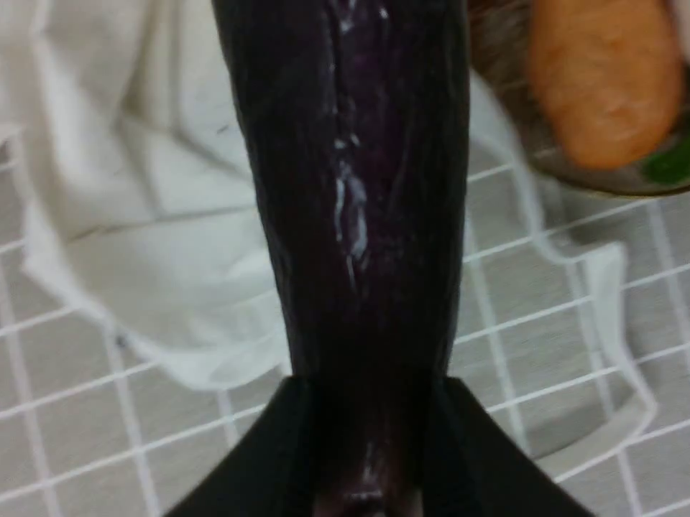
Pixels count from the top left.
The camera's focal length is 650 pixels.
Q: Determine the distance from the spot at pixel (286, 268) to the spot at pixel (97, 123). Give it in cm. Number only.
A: 18.9
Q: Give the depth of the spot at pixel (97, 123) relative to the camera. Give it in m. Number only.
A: 0.269
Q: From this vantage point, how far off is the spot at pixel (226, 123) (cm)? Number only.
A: 32.7
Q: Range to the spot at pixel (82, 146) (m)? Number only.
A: 0.267
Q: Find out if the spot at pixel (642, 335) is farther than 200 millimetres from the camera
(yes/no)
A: Yes
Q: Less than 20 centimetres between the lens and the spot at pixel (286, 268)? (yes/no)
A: Yes
